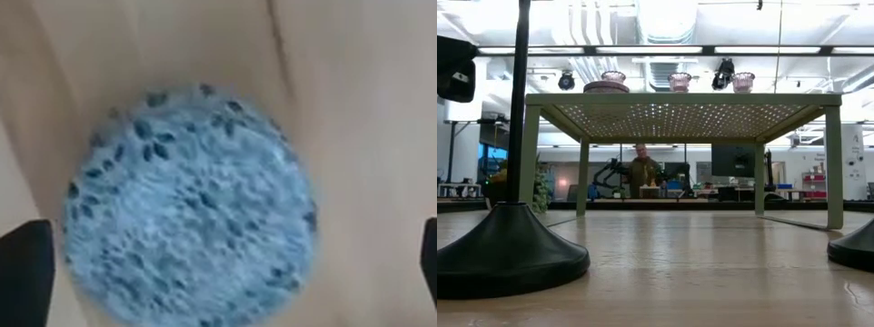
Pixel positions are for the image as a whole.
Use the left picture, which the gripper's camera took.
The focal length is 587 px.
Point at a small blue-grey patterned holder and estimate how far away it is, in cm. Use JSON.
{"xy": [193, 209], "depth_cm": 13.8}
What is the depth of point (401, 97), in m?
0.168
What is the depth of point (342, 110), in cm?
17.0
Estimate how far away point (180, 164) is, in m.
0.135
